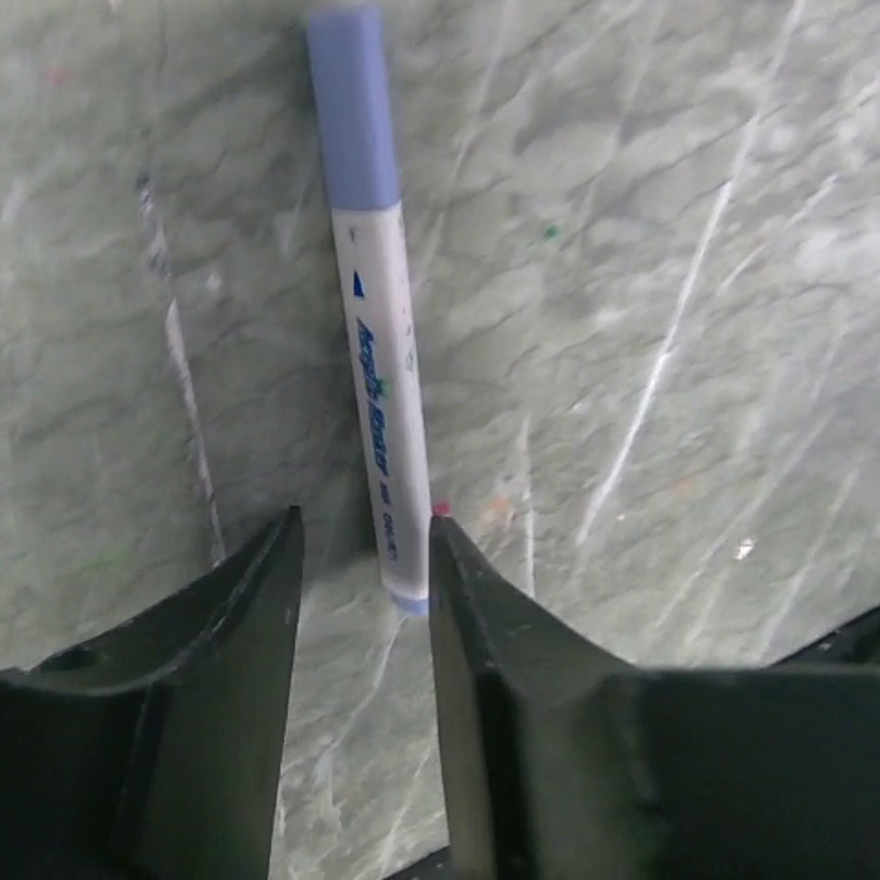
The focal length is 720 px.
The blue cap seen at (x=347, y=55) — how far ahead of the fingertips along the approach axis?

Approximately 3.8 centimetres

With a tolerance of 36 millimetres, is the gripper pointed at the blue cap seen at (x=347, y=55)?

No

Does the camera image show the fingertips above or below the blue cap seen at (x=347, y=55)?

Below

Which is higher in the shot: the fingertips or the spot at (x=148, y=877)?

The fingertips

